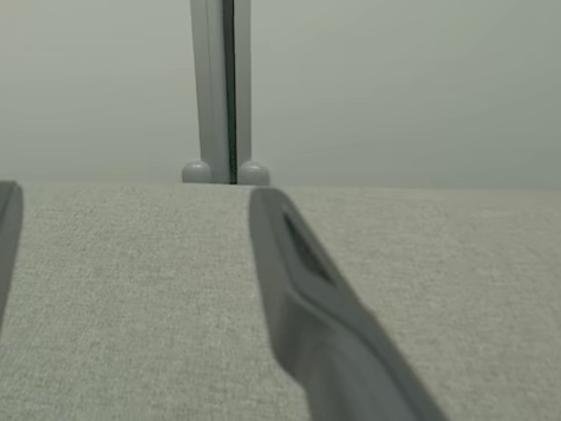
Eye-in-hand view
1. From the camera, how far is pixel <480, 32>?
Approximately 63.7 centimetres.
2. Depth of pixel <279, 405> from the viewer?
Approximately 25.1 centimetres.
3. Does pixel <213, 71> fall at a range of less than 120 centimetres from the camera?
Yes.
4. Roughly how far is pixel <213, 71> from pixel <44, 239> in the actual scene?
Approximately 37.3 centimetres.
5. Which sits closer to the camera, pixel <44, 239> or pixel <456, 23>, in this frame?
Pixel <44, 239>.
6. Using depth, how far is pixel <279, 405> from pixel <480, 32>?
Approximately 50.8 centimetres.
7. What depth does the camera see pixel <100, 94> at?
Approximately 67.7 centimetres.
